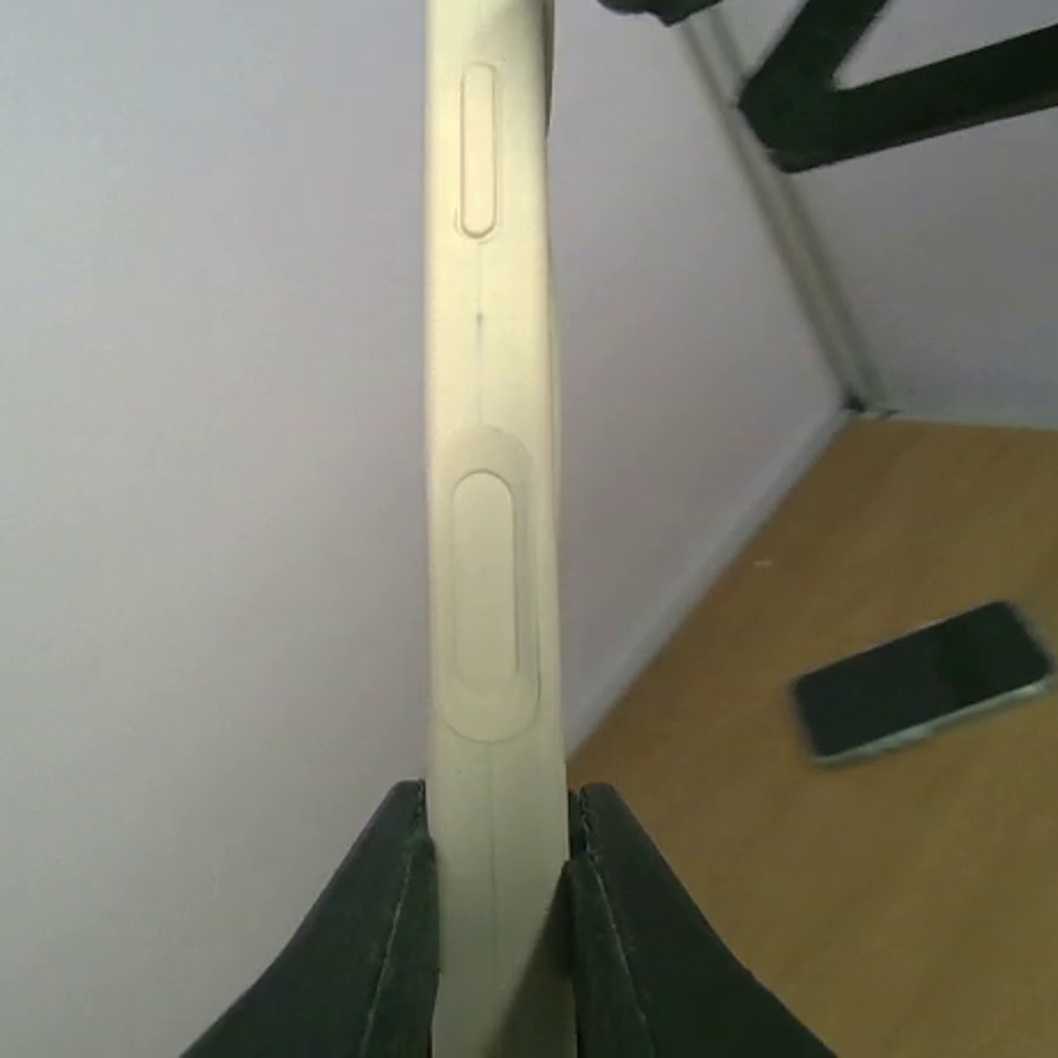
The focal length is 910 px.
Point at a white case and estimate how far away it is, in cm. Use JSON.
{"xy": [497, 776], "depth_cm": 7.8}
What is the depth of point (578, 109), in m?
0.64
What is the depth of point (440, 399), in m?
0.09
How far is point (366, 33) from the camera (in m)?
0.55
